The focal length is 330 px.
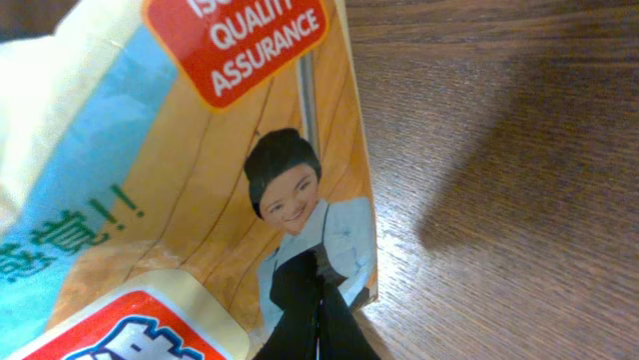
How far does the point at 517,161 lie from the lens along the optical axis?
0.107m

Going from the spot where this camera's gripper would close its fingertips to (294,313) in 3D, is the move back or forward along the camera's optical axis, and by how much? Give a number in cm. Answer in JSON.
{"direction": "back", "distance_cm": 2.3}

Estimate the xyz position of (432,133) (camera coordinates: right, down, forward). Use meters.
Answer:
(0.047, -0.018, 0.130)

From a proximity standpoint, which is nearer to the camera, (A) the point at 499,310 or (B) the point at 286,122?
(B) the point at 286,122

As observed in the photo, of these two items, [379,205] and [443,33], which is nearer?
[443,33]

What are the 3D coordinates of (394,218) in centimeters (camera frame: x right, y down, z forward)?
(3.7, 1.9, 15.3)

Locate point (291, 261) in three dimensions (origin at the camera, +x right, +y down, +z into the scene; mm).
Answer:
(-8, 25, 98)

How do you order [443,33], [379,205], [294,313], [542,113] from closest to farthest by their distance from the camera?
[294,313] < [542,113] < [443,33] < [379,205]

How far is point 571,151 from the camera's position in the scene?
0.095 m

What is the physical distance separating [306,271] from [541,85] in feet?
0.305

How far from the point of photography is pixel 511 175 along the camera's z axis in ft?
0.359

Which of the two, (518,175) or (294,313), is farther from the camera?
(518,175)

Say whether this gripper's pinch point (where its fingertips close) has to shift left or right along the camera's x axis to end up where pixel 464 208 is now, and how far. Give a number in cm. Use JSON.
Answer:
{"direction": "right", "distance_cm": 5.7}

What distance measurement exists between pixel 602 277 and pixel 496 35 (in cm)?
8.1

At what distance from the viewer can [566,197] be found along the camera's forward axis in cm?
9.8

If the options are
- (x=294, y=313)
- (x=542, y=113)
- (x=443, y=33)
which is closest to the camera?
(x=294, y=313)

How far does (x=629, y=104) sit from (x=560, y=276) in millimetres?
54

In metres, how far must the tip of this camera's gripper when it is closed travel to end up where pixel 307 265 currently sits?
0.011

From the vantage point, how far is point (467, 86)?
116 millimetres

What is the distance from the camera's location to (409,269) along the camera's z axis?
0.494 feet

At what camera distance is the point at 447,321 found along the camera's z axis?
13.9cm

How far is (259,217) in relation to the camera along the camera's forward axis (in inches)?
3.37

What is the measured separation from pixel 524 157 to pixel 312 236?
2.92 inches

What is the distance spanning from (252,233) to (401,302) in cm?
10.3

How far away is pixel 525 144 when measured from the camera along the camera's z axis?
105 millimetres

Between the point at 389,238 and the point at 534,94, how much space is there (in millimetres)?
85

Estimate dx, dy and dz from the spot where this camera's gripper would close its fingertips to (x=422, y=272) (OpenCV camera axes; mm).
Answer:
(48, 7, 50)
